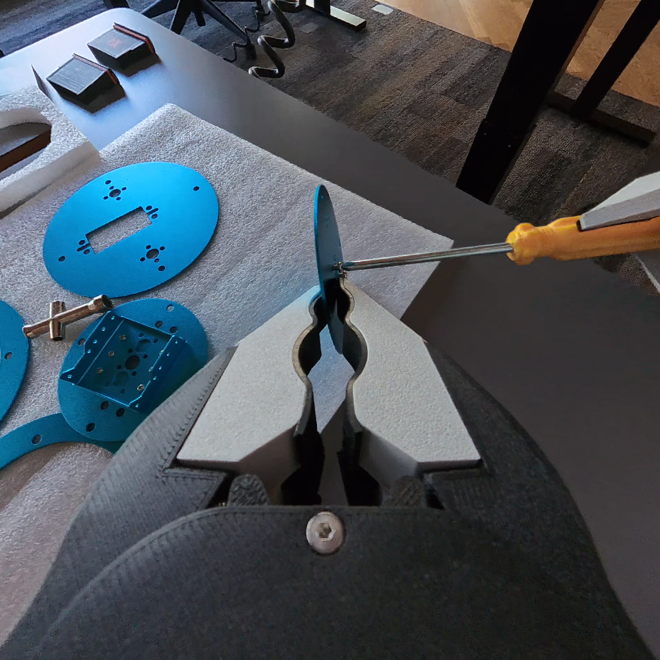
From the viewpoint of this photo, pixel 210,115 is 10 inches away.
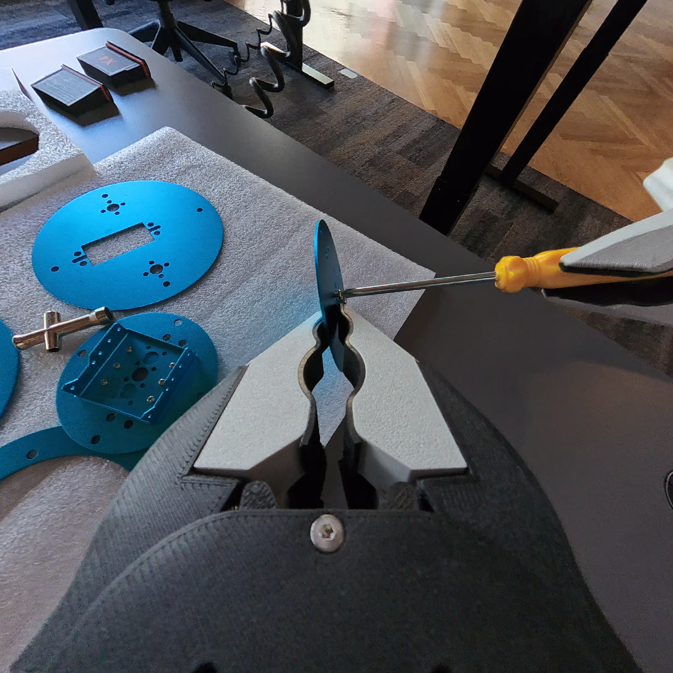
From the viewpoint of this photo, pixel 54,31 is 64 inches away.
